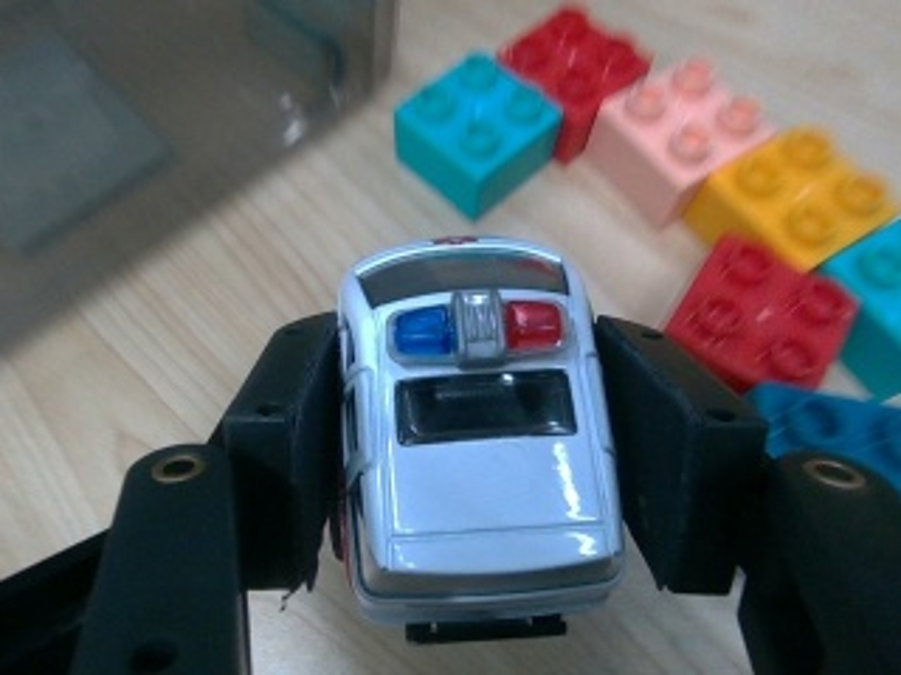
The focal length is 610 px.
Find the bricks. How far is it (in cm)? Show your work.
Location: (739, 181)
Opposite edges: (753, 149), (821, 259)
Span in the image = √((821 − 753)² + (259 − 149)²) = 129 px
Actual span ≈ 3.0 cm
Depth = focal length × actual span ÷ span in the image = 610 × 3.0 ÷ 129 = 14.2 cm
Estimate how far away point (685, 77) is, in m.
0.155
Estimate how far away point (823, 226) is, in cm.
13.9
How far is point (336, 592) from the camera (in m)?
0.126
